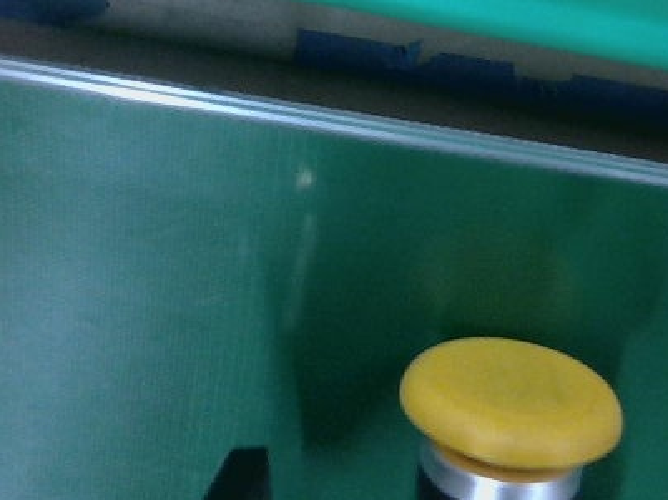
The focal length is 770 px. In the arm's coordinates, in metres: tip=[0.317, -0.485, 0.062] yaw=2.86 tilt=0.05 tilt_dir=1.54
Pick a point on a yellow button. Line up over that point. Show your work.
Yellow button: at (517, 406)
Where the gripper would land: (485, 469)
Error right in the image: about 0.004 m
Error up in the image: about 0.023 m
Image right, in the arm's axes = (cos(yaw), sin(yaw)) = (cos(2.86), sin(2.86)) = (-0.961, 0.278)
Image up, in the arm's axes = (-sin(yaw), cos(yaw)) = (-0.278, -0.961)
Move = error right * image right + error up * image up = 0.004 * (-0.961, 0.278) + 0.023 * (-0.278, -0.961) = (-0.010, -0.021) m
Target = tip + move = (0.317, -0.485) + (-0.010, -0.021) = (0.307, -0.506) m
Length of the move = sqrt((-0.010)^2 + (-0.021)^2) = 0.023 m
Lined up before the move (within 0.02 m)? 0.023 >= 0.02, so no
